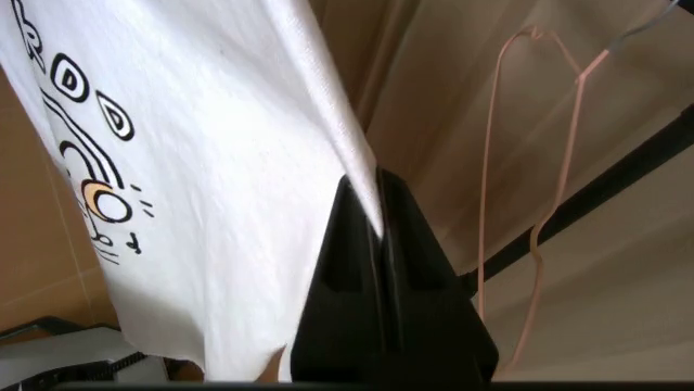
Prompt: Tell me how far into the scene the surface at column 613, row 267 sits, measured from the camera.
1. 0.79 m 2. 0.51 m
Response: 2.

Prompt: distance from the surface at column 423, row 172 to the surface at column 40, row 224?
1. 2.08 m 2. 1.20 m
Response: 2.

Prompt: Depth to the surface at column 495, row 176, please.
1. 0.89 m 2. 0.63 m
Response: 2.

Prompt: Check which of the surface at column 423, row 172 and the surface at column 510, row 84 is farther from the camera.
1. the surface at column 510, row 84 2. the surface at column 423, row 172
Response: 2.

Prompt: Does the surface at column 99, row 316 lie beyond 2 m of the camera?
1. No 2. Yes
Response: 1.

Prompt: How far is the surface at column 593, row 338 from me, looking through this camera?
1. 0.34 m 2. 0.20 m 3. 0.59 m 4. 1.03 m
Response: 3.

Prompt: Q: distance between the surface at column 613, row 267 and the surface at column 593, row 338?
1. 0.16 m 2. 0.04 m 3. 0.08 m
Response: 1.

